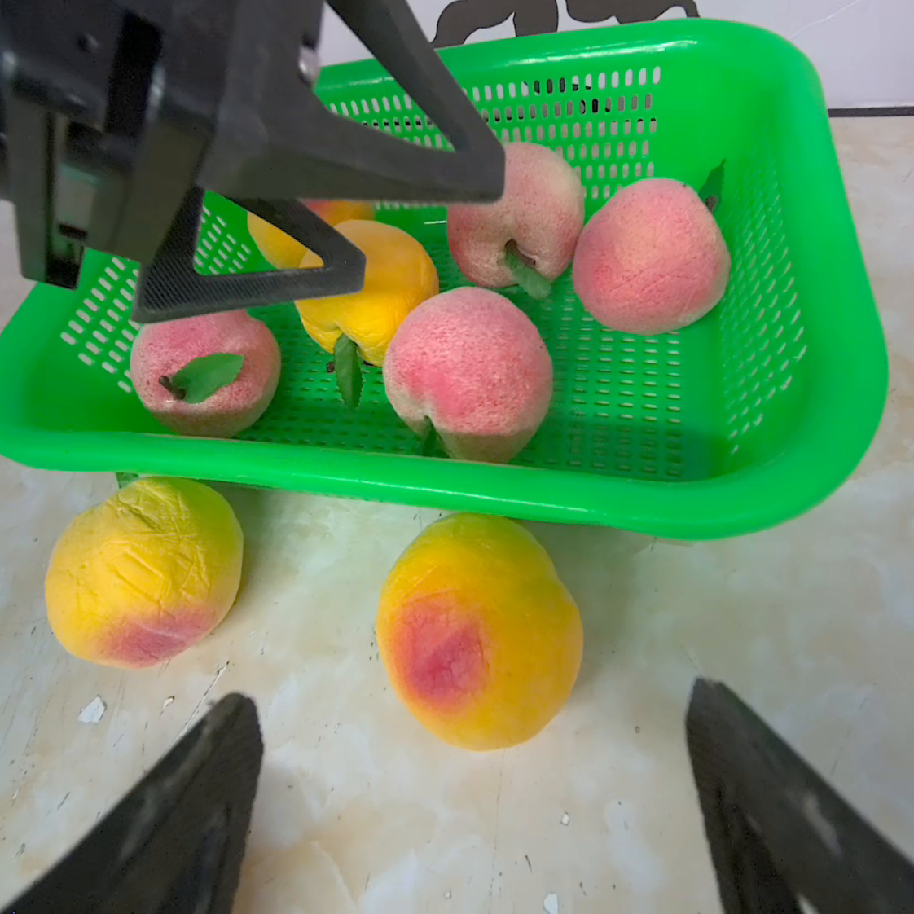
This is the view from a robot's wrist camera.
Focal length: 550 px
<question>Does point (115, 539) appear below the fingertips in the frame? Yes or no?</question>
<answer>No</answer>
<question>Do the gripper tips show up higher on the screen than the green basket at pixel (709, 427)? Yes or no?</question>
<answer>No</answer>
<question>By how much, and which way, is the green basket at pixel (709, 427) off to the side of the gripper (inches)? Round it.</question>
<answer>Right 5 in</answer>
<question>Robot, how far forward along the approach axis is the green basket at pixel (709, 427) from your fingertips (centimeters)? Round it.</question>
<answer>Roughly 18 cm</answer>
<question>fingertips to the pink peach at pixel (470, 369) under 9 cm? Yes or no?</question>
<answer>No</answer>
